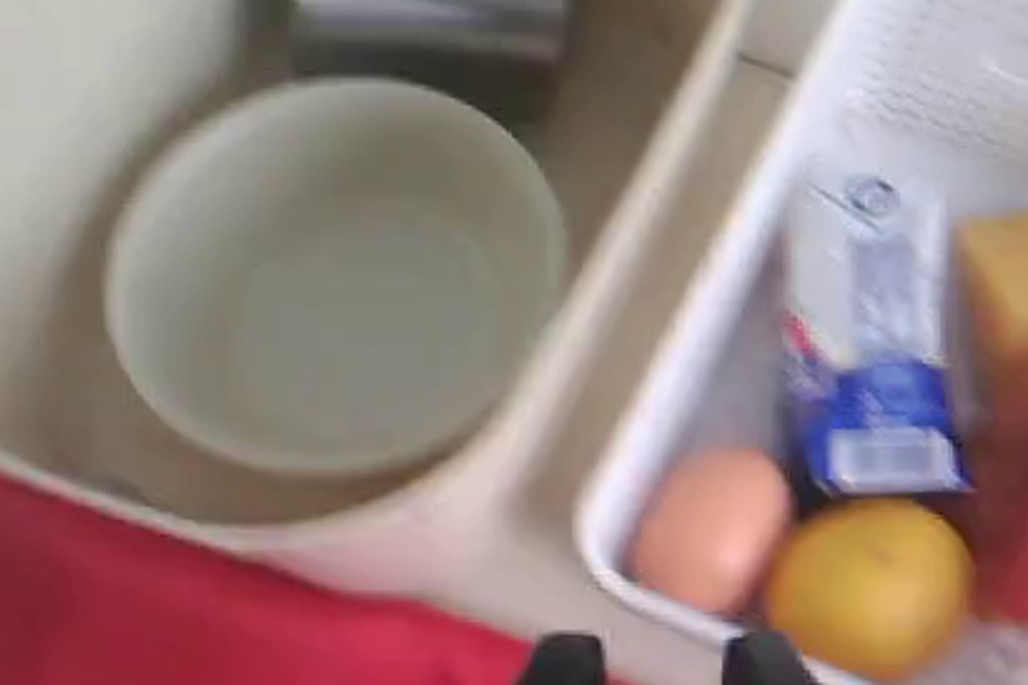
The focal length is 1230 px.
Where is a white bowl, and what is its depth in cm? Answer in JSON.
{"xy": [339, 279], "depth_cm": 40.4}
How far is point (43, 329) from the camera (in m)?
0.372
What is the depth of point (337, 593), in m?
0.360
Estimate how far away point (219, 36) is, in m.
0.403
